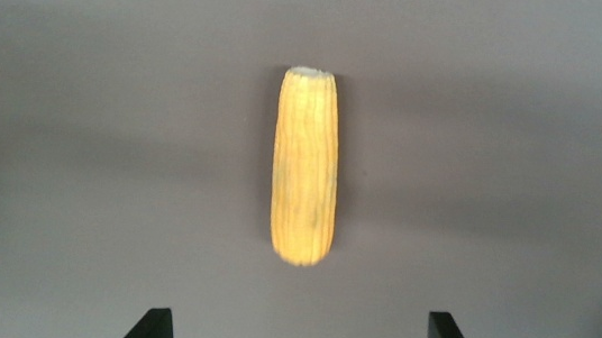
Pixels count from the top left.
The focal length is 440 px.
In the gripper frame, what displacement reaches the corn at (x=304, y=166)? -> 8 mm left, then 40 mm up, then 155 mm forward
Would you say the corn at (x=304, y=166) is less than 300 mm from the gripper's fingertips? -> yes
